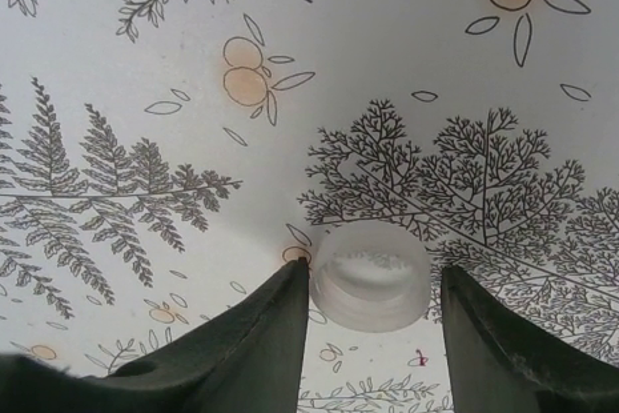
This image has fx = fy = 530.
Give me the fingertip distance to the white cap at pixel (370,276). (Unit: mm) 2
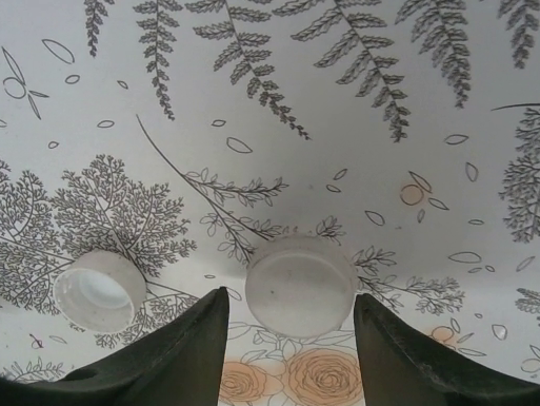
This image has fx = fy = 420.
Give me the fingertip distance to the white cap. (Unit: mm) 11
